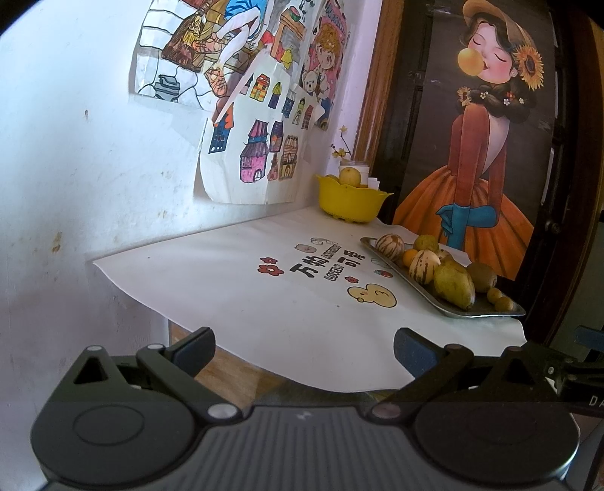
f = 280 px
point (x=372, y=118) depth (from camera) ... 0.77 metres
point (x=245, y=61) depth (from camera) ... 0.34 metres
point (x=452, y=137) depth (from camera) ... 0.88 metres
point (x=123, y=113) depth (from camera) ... 0.21 metres
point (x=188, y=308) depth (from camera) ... 0.22 metres
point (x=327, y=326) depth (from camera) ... 0.24 metres
